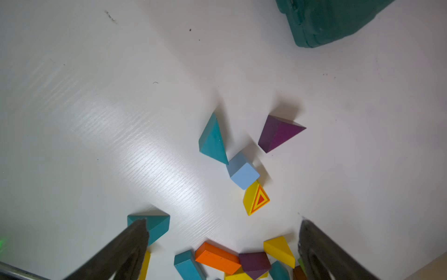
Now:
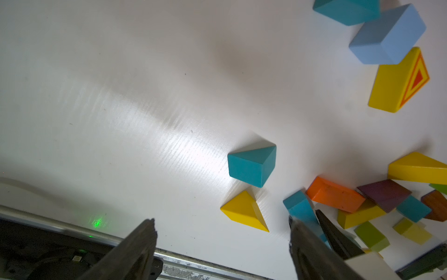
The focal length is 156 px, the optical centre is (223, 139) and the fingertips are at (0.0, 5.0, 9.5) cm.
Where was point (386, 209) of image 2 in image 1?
[252, 277]
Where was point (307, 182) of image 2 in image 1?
[196, 245]
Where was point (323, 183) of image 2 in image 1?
[206, 248]
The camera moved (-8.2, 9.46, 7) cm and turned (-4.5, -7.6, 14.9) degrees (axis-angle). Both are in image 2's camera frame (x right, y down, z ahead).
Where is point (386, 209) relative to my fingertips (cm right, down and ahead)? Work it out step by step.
Same point in image 1: (252, 277)
Lens distortion: small
Without the rotation = (252, 277) rotated by (4.5, 7.6, -14.9) degrees = (304, 248)
Parallax in x = 304 - 386 = -82 px
Pixels from centre = 304 - 223 = 81 px
Depth = (focal length * move right - pixels from centre * move ahead) / parallax = (156 * (-8.2) - 81 * 7) / (-82) = (-1279.2 - 567) / (-82) = -1846.2 / (-82) = 22.5 cm
Right of the camera: about 23.6 cm
Down from the camera: about 9.4 cm
From the fingertips = (right, down, depth) - fingertips = (23.6, 9.4, 22.5) - (0.0, 5.0, 9.5) = (23.6, 4.4, 13.0) cm
Would closing now pinch that exact spot? no
